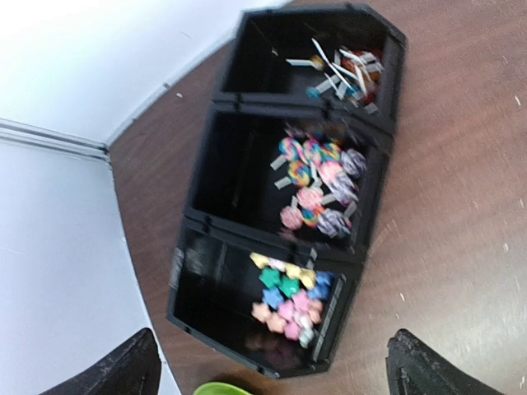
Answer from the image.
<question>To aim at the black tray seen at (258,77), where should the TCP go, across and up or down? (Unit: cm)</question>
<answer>1.8 centimetres to the left, 10.0 centimetres up</answer>
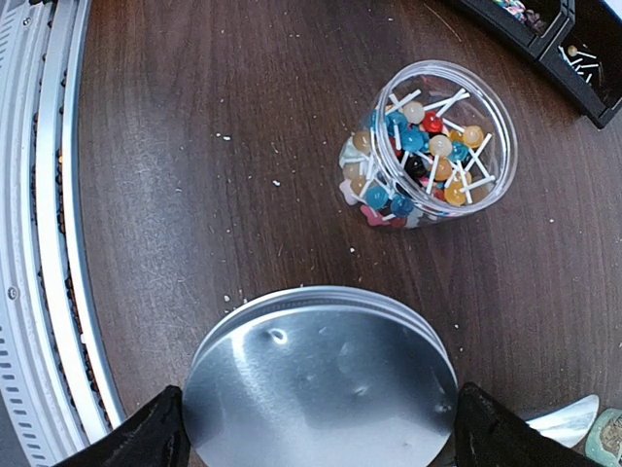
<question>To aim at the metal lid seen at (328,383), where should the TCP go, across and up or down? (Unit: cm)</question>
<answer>0.2 centimetres to the right, 1.6 centimetres up</answer>
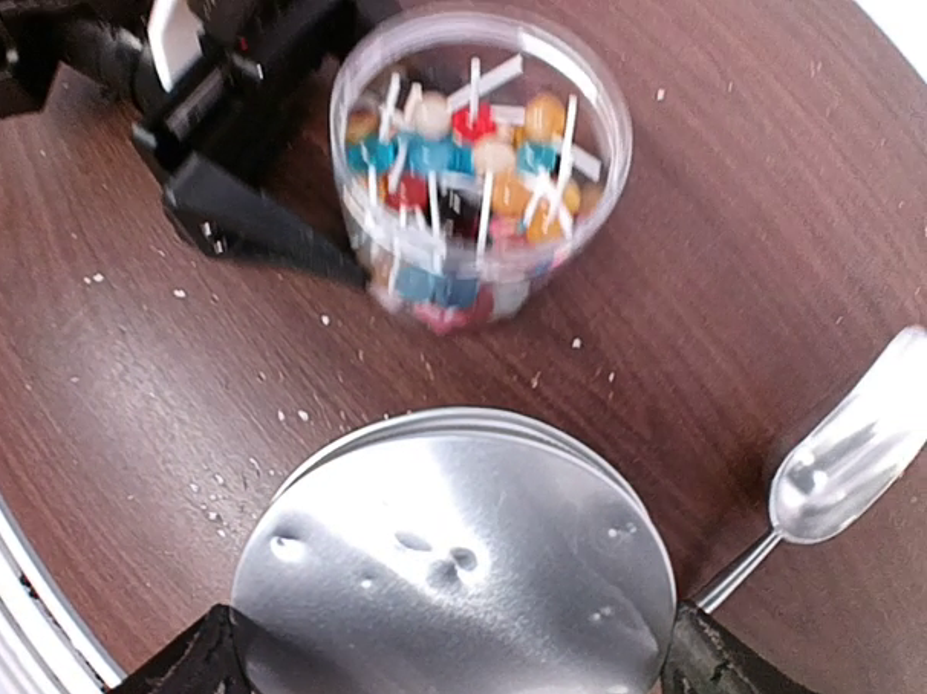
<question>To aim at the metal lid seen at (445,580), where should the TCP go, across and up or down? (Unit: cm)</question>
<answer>0.2 centimetres to the left, 2.1 centimetres up</answer>
